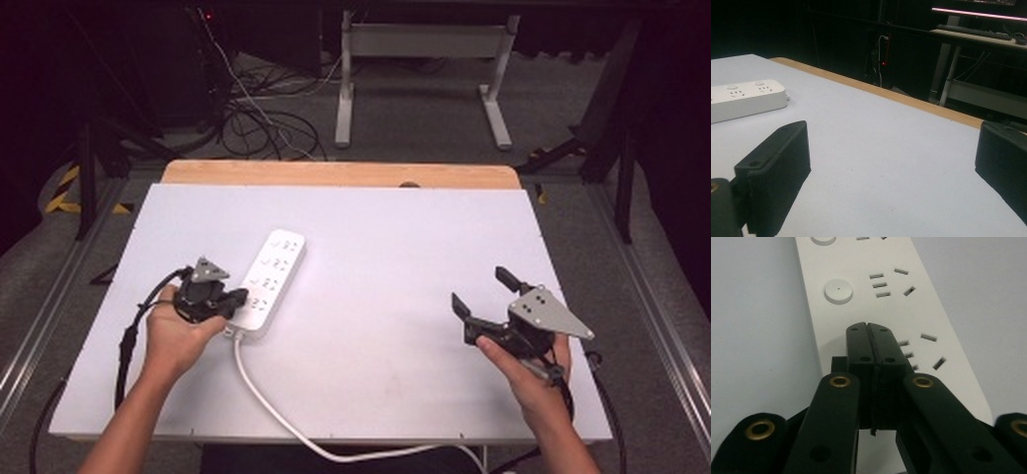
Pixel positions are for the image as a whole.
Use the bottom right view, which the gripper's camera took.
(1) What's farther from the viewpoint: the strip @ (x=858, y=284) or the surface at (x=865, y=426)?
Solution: The strip @ (x=858, y=284)
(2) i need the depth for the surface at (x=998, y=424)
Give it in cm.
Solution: Approximately 6.5 cm
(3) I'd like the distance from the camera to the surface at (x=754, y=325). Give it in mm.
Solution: Approximately 148 mm
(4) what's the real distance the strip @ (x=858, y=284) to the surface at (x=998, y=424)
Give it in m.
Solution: Approximately 0.096 m
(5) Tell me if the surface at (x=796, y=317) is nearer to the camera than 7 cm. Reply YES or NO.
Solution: NO
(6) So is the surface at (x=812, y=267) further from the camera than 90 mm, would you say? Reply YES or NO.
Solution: YES
